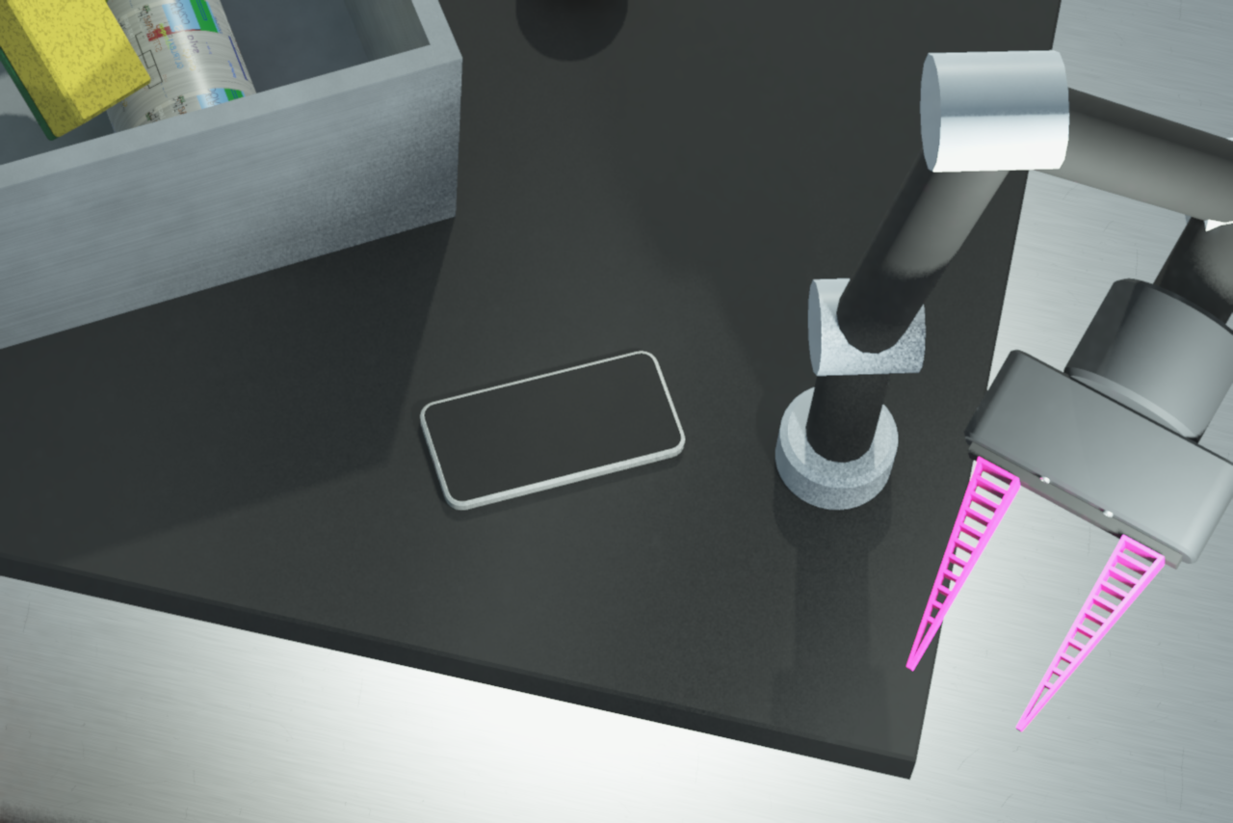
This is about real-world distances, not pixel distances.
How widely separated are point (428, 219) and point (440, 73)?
0.507ft

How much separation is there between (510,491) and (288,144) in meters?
0.236

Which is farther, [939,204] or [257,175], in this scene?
[257,175]

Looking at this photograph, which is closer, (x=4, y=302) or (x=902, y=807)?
(x=4, y=302)

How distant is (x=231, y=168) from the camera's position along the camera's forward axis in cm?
203.6

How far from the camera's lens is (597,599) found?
2.060 meters

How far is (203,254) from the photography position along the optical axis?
2106 millimetres

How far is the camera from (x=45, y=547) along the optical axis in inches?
80.86

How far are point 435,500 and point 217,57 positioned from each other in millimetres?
292

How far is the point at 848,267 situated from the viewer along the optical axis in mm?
2174

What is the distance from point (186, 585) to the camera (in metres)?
2.048

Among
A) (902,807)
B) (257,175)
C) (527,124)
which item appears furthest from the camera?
(902,807)

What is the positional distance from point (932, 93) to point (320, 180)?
23.10 inches

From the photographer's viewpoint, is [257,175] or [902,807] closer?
[257,175]

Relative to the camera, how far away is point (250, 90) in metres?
2.129

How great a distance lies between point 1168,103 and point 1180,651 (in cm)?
52.2

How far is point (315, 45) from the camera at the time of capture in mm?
2223

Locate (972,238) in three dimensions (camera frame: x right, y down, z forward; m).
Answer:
(0.216, -0.105, 2.189)

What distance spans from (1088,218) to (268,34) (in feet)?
3.444

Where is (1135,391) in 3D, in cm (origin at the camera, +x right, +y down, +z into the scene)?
(24.3, -0.9, 169.5)

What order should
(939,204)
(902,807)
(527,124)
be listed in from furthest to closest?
1. (902,807)
2. (527,124)
3. (939,204)

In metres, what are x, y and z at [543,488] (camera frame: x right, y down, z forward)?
(-0.042, 0.044, 2.087)

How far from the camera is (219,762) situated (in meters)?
2.788
